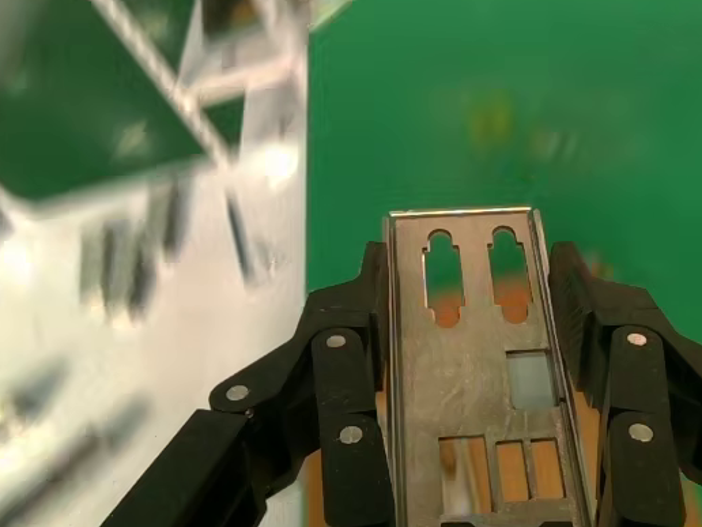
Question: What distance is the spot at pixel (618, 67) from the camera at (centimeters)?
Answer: 42 cm

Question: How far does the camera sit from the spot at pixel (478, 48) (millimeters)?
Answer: 476 mm

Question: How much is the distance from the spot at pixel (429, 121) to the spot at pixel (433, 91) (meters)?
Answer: 0.03 m

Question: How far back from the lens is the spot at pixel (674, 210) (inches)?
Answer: 14 in

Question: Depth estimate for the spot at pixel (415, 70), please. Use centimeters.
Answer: 49 cm

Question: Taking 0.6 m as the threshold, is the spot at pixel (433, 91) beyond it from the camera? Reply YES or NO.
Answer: NO

